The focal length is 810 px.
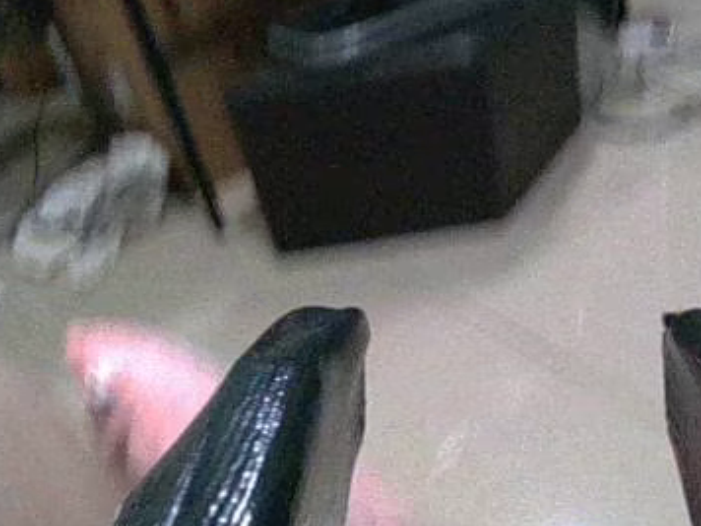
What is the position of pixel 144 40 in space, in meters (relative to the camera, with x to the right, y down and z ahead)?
(-0.299, -0.327, 1.225)

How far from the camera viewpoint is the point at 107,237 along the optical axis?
141.5 centimetres

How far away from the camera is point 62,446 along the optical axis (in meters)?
0.50

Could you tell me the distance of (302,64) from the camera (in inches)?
44.12

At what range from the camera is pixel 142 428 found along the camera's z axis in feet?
1.76

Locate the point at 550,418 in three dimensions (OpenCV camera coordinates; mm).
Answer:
(228, 178, 894)

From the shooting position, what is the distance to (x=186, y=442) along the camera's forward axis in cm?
7.1

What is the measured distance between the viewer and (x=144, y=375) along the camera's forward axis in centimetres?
57.9

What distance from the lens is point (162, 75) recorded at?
1254mm

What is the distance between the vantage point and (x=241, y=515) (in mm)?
63

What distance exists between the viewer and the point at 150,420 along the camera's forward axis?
540 mm
